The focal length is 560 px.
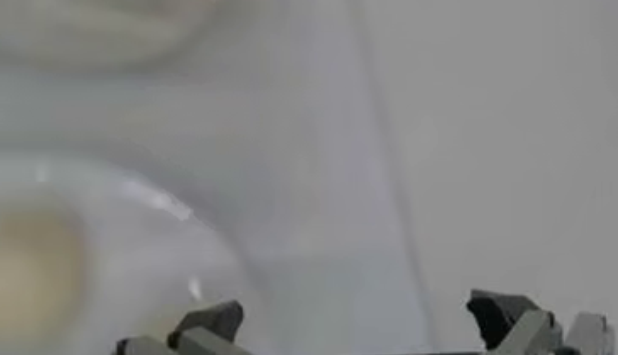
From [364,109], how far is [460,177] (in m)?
0.151

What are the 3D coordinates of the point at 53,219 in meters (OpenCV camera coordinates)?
(-0.169, 0.028, 0.376)

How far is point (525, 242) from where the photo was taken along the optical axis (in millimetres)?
492

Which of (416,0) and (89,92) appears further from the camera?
(416,0)

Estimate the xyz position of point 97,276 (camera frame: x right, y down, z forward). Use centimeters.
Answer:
(-14.3, 6.7, 38.3)

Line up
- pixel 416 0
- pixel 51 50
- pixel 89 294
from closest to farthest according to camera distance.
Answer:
pixel 89 294, pixel 51 50, pixel 416 0

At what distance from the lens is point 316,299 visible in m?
0.497

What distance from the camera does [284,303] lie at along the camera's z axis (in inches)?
18.76

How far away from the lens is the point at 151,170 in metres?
0.447

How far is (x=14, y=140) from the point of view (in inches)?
15.42

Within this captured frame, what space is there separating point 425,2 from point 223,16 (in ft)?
0.661

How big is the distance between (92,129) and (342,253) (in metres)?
0.248

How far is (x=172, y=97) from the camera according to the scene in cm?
48.5

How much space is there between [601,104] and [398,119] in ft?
0.650

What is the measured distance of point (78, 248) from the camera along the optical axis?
0.380 m

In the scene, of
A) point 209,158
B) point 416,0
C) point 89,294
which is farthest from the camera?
point 416,0

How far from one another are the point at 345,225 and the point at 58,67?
0.944 feet

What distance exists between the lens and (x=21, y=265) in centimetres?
35.6

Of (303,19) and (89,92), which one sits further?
(303,19)

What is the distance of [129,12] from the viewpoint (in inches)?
12.95

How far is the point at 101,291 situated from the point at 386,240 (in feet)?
0.971

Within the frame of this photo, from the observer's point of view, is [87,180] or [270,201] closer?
[87,180]

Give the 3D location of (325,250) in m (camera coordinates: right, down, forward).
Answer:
(0.016, 0.068, 0.524)
